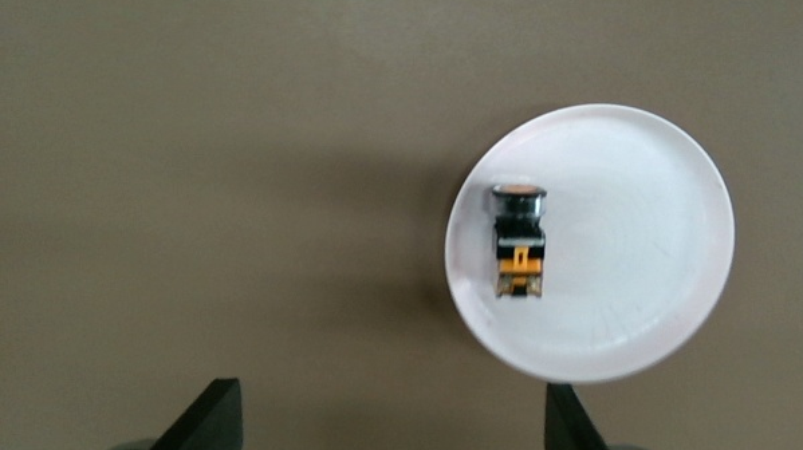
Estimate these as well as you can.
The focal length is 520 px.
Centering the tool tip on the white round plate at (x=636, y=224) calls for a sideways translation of 5.8 inches right.
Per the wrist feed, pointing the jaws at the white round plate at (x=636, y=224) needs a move up.
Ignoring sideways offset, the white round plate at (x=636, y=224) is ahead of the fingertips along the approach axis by 7.1 inches.
